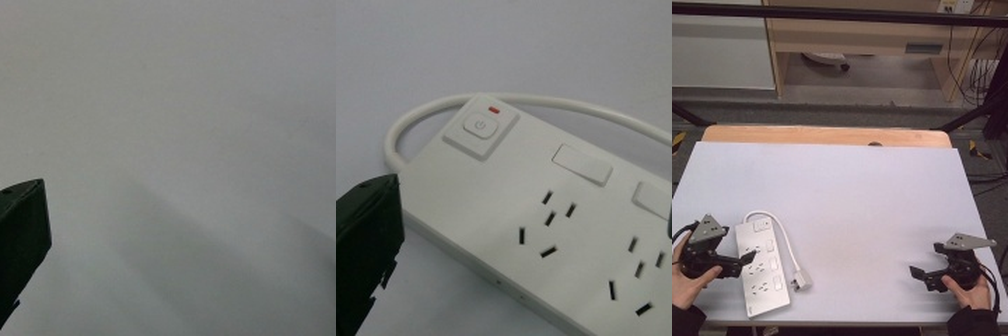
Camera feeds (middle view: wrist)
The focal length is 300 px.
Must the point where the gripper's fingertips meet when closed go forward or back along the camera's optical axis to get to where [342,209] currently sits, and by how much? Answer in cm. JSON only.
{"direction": "back", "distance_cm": 4.4}

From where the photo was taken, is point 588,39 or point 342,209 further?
point 588,39

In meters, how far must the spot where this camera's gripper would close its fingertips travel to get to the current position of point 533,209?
0.04

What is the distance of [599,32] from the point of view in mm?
261

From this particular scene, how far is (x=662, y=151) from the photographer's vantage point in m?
0.20

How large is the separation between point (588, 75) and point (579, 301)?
0.17m

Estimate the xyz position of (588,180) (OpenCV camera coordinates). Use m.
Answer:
(0.043, 0.006, 0.154)

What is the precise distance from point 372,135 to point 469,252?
111 millimetres

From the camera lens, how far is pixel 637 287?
0.13m

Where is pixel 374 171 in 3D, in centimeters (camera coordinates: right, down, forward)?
(-7.8, 0.2, 18.3)

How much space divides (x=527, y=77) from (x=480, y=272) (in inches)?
5.87

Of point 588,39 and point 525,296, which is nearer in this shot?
point 525,296

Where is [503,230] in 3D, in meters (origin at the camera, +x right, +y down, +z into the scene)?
(0.000, 0.029, 0.140)

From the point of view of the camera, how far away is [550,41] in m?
0.25

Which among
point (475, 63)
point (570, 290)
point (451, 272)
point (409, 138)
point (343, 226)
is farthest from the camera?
point (475, 63)

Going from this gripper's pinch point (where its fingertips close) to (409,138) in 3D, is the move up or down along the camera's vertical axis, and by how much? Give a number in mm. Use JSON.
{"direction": "up", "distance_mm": 27}

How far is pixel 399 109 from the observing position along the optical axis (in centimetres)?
21.0

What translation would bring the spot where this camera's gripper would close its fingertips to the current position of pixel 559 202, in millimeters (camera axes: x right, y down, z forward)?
(17, 9, 34)

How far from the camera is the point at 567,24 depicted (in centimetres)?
26.6

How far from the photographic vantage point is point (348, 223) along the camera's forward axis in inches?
2.58

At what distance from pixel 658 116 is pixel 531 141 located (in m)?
0.11

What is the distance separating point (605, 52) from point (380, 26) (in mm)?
192

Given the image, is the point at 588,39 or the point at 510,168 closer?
the point at 510,168

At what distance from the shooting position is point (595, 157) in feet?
0.53

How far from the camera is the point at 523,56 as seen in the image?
0.24 m

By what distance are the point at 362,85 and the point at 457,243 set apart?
0.15m

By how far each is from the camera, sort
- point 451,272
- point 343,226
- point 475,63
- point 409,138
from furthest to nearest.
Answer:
point 475,63 > point 409,138 > point 451,272 > point 343,226
